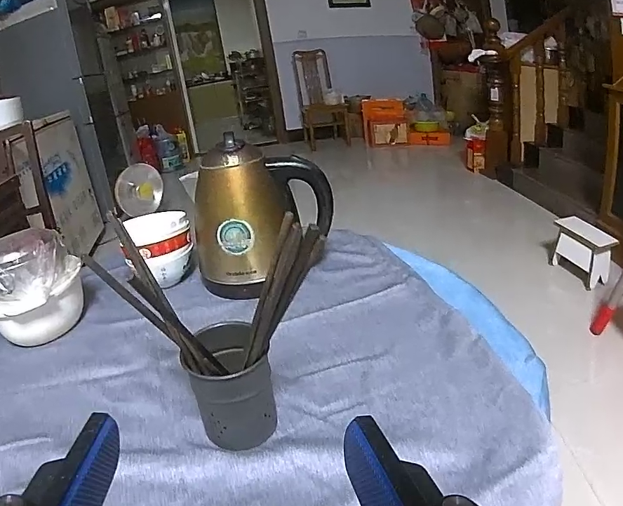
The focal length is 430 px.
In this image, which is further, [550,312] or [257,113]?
[257,113]

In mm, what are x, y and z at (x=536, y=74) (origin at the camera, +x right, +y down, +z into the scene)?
(1718, -1348, 2704)

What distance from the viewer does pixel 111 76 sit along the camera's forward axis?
3.29m

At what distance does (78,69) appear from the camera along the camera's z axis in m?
2.42

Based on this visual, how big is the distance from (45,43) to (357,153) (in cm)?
279.9

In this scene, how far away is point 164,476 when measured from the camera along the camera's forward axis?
344 millimetres

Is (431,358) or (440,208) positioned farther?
(440,208)

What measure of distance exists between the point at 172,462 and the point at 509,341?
410mm

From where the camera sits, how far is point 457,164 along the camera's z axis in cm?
346.4

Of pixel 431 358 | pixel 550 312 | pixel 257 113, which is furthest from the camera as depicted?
pixel 257 113

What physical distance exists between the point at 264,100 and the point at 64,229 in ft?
11.03

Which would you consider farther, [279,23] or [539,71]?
[279,23]

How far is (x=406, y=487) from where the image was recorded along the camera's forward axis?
84 mm

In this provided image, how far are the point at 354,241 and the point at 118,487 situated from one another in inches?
22.49

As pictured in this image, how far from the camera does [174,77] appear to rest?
4321mm

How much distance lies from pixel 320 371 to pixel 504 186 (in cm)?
291.6

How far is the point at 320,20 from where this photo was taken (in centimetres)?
423.5

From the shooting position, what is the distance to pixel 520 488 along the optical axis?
0.30 m

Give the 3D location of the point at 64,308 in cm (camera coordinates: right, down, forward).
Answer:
(-36.1, 7.6, 55.6)

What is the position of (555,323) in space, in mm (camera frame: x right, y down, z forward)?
(960, 232, 1463)

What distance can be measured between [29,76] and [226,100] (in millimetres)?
2681

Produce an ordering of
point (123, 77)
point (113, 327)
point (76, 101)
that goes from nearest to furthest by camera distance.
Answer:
point (113, 327) → point (76, 101) → point (123, 77)

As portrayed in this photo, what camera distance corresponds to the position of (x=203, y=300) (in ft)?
2.08
